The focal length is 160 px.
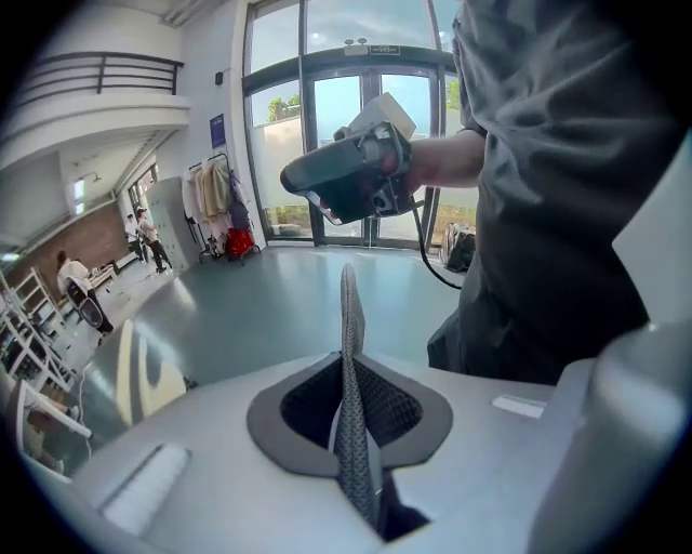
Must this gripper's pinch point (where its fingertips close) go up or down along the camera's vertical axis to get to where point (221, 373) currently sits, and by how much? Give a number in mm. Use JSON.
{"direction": "down", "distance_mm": 616}

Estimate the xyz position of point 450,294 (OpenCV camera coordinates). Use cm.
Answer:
(103.6, 20.9, 144.5)

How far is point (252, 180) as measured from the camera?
6.479ft

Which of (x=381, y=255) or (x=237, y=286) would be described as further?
(x=381, y=255)

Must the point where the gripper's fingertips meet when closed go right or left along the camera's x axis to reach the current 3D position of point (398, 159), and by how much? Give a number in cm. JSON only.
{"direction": "right", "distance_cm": 5.3}

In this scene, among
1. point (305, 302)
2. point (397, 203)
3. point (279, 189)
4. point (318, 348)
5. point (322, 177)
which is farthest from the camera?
point (279, 189)

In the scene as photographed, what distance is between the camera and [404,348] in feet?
3.442

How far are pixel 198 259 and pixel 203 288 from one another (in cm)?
113.2

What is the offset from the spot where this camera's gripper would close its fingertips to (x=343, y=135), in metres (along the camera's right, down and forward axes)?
(-0.011, -0.238, 0.069)

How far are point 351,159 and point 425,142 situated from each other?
0.517ft

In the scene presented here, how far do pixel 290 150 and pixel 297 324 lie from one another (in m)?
2.088

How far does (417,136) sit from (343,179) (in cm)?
208.9

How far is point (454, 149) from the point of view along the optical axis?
0.191 meters

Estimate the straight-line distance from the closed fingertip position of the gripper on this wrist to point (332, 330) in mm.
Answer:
1159

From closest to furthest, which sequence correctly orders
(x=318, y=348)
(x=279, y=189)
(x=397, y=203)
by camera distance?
(x=397, y=203), (x=318, y=348), (x=279, y=189)

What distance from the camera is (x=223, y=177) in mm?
1516

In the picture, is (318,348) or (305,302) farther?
(305,302)

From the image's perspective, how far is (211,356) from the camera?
36.37 inches

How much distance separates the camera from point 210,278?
1787 millimetres

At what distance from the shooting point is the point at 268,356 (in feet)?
3.292

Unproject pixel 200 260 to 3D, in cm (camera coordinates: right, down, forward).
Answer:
(-244.9, -22.8, 221.3)

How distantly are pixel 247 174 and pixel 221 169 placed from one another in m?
0.408

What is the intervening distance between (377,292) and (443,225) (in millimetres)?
1380

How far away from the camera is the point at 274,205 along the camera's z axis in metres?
2.208

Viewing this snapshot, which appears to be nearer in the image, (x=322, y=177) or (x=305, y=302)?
(x=322, y=177)

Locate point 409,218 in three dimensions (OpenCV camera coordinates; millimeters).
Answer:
(838, -735, 2005)

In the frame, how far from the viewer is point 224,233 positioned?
1917 mm
